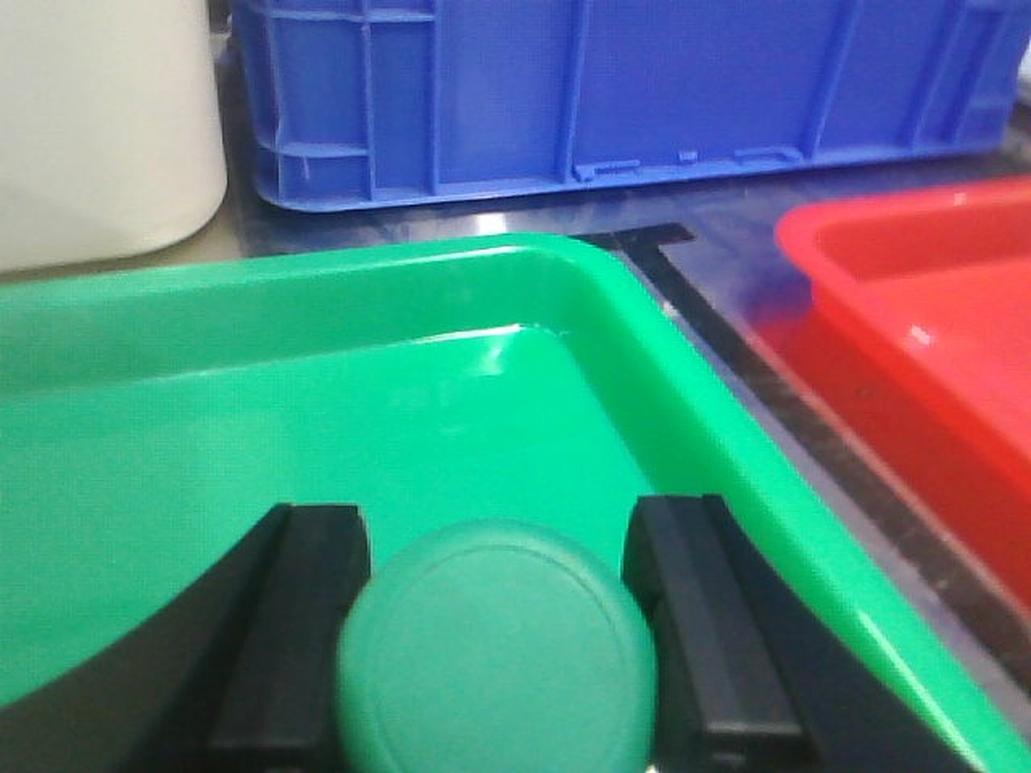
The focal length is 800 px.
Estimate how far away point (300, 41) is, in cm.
30.7
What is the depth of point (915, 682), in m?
0.16
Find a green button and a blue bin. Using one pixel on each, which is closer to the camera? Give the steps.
Green button: at (495, 653), depth ≈ 8.7 cm
Blue bin: at (389, 103), depth ≈ 33.0 cm
Depths: 8.7 < 33.0
Closer: green button
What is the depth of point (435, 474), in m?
0.24
